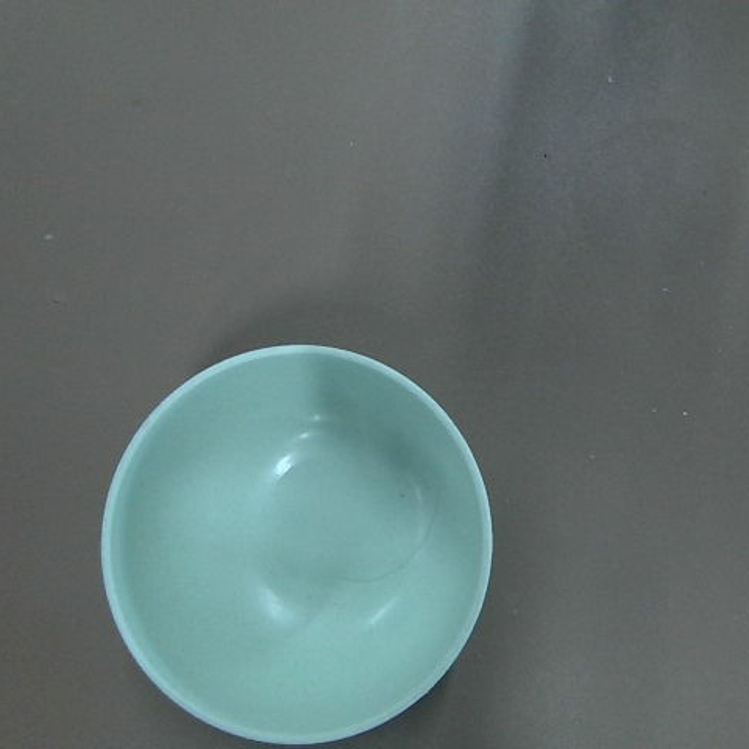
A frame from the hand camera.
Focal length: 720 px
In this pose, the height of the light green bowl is 5.2 centimetres.
